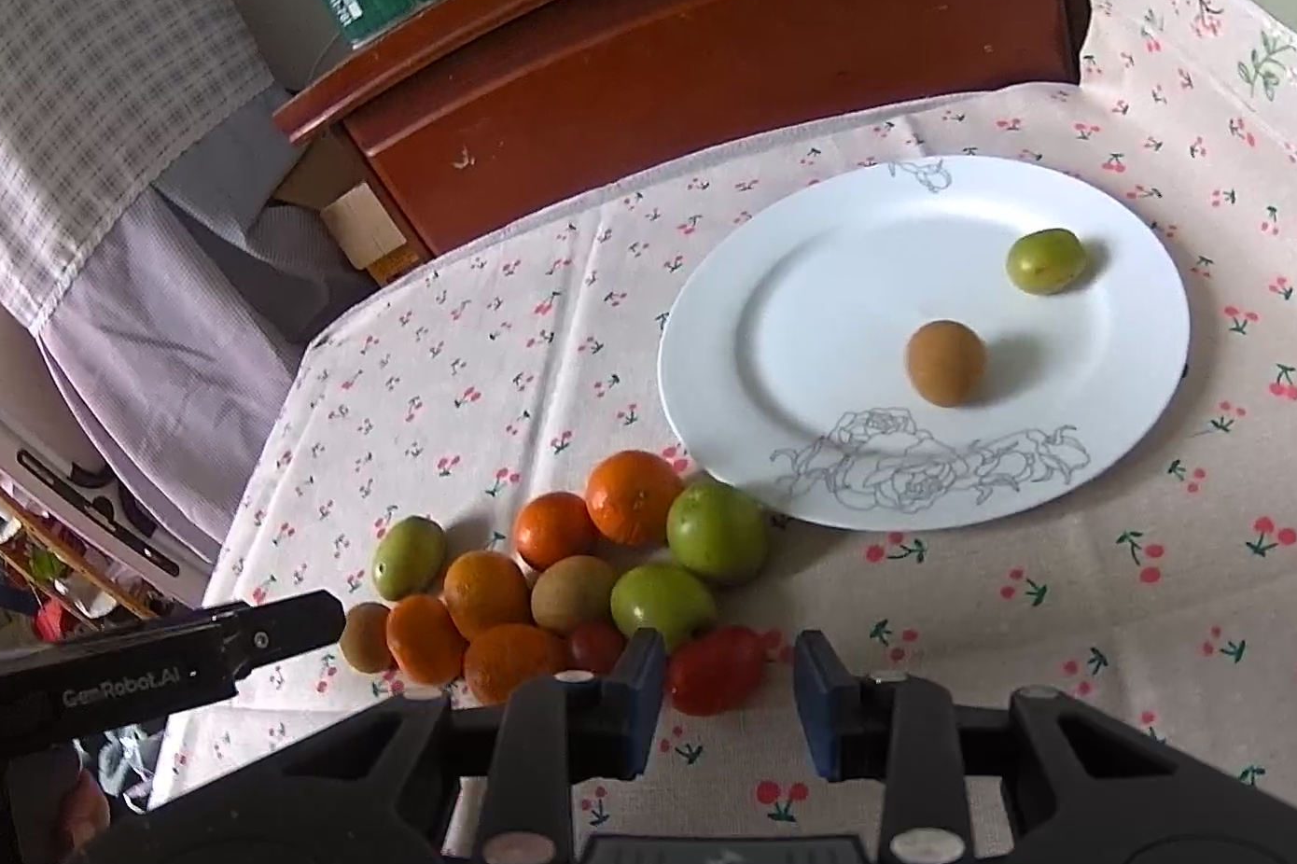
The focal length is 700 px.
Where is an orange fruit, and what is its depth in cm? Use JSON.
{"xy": [428, 648], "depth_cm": 21.1}
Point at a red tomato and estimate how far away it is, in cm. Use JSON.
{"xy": [718, 670], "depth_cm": 18.0}
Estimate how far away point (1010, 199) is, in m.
0.266
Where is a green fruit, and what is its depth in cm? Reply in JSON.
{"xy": [718, 531], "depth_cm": 20.0}
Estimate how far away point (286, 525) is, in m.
0.329
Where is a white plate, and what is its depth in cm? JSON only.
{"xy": [786, 388], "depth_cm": 25.3}
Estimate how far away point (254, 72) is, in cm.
49.0
